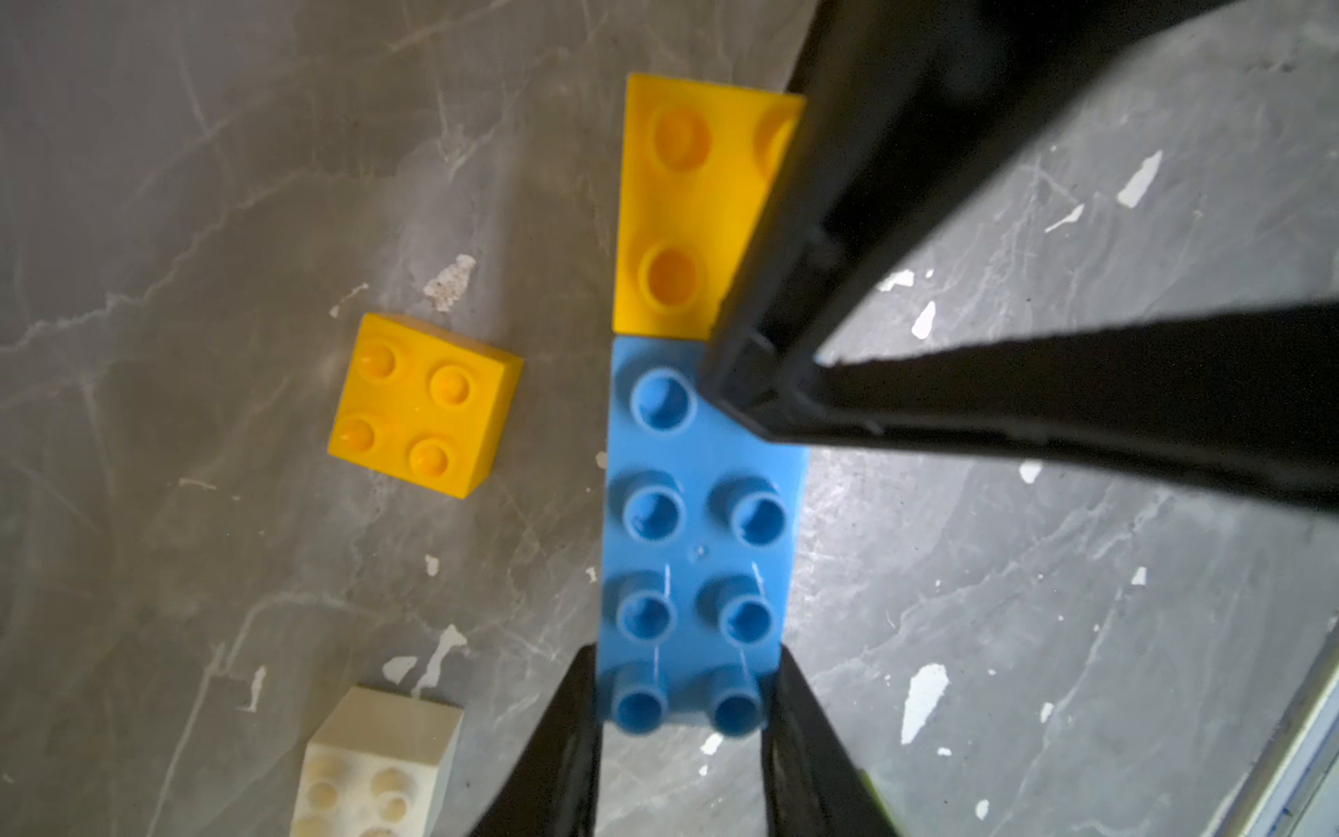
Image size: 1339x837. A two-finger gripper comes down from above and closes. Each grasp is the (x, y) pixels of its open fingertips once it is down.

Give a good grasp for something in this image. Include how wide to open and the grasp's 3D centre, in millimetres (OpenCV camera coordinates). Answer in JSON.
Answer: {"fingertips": [[331, 361], [547, 437]], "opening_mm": 55, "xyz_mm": [-58, -2, 118]}

